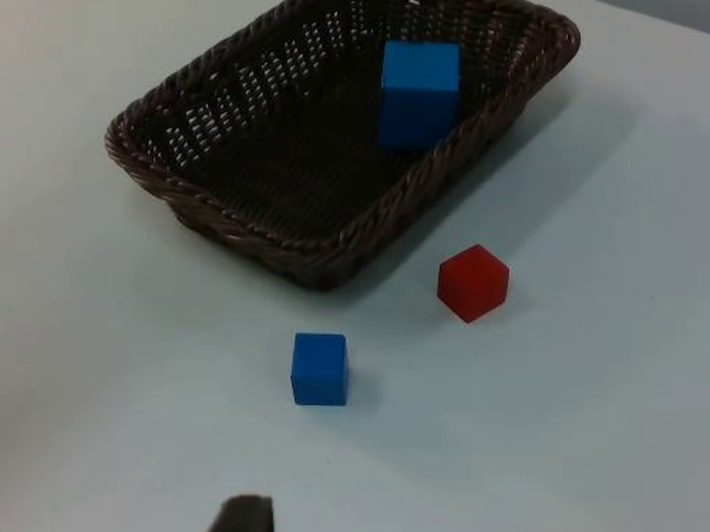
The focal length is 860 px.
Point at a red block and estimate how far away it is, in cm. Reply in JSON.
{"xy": [471, 282], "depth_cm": 49.7}
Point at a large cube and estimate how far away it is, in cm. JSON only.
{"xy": [419, 90], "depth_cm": 56.0}
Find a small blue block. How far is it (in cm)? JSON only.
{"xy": [319, 367], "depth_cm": 45.8}
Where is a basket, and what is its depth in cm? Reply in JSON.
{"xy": [229, 224], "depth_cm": 49.4}
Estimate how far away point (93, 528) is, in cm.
43.7
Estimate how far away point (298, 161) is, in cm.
60.1
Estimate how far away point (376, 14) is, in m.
0.674
